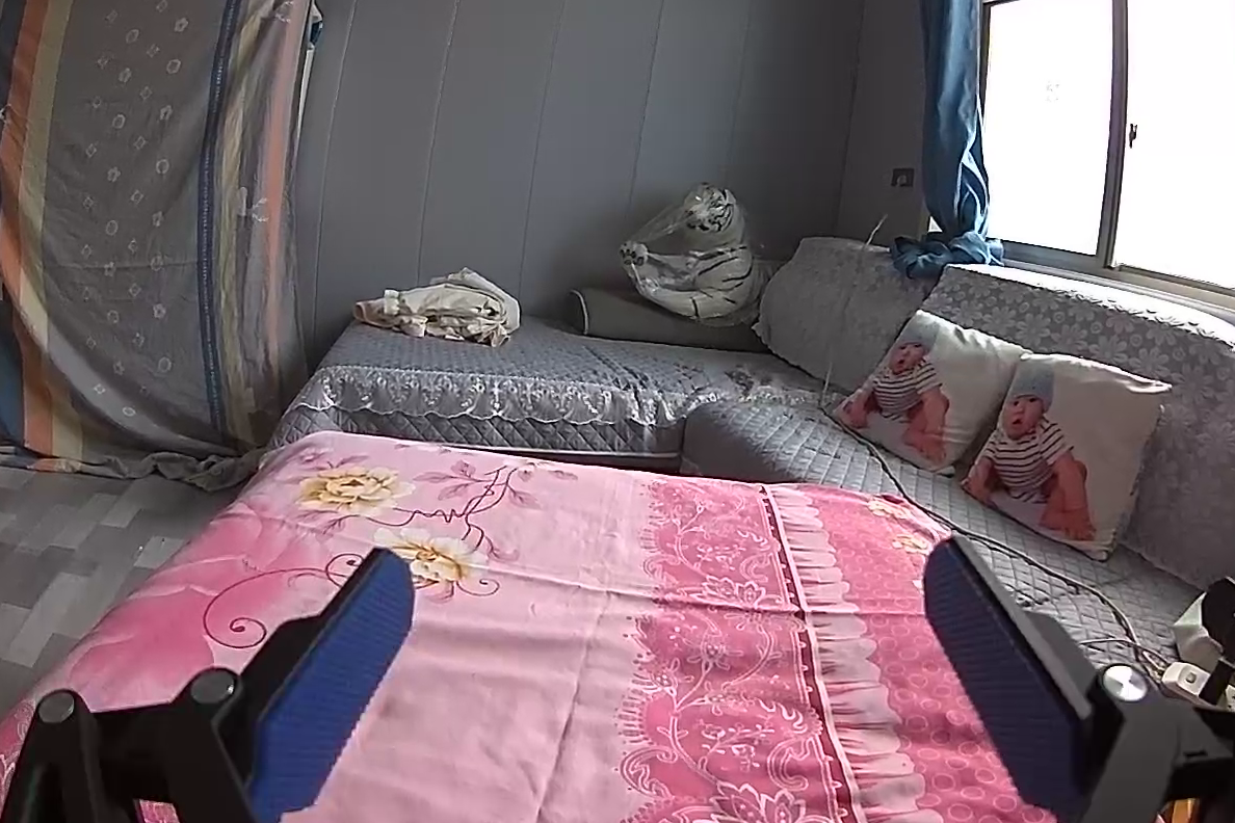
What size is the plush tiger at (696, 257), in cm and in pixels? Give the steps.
Real span ≈ 52.6 cm
Edges: (663, 212), (743, 321)
Apparent span = √((743 - 663)² + (321 - 212)²) = 135 px
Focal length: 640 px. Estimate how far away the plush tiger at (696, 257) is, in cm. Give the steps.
Distance = focal length × real span / apparent span = 640 × 52.6 / 135 = 249.4 cm
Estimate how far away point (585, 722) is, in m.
0.35
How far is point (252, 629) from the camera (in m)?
0.35
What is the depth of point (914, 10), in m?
2.27
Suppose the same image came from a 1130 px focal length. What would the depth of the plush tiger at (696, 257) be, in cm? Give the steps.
Distance = focal length × real span / apparent span = 1130 × 52.6 / 135 = 440.3 cm
